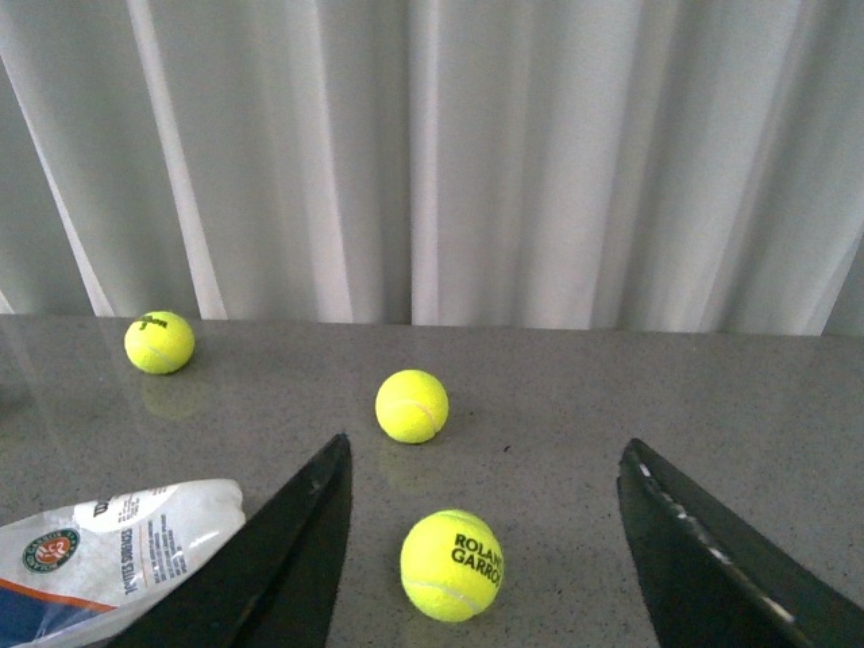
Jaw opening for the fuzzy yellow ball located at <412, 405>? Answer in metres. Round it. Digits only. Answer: 0.07
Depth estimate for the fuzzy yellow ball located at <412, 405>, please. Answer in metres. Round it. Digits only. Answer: 0.47
